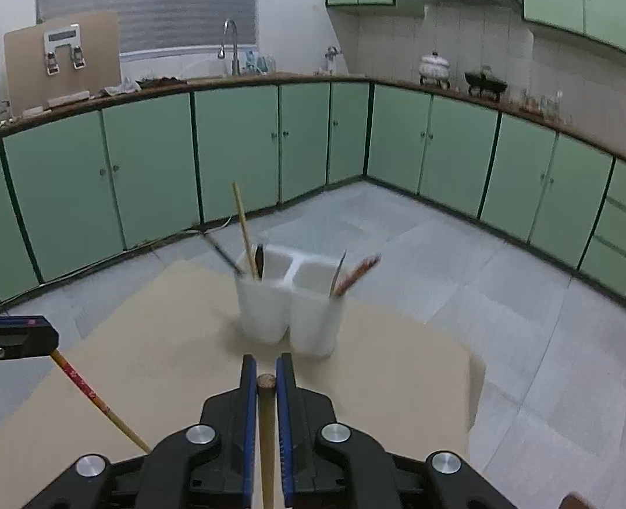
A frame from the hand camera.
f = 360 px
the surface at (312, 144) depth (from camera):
7.1 ft
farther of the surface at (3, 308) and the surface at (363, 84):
The surface at (363, 84)
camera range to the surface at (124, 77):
5.4 ft
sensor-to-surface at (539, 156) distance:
5.6 ft
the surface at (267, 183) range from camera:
6.6 ft
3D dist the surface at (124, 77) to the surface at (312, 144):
4.0 ft
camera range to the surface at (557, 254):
6.0 ft
